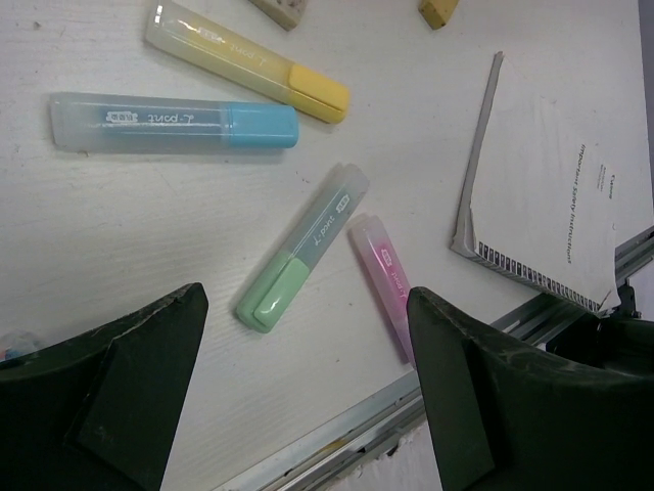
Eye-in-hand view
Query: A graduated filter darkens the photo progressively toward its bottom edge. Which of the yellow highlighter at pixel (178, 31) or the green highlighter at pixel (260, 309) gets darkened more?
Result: The green highlighter.
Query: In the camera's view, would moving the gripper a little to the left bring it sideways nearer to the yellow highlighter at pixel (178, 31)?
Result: Yes.
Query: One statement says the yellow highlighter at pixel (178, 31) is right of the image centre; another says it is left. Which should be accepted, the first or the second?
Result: The second.
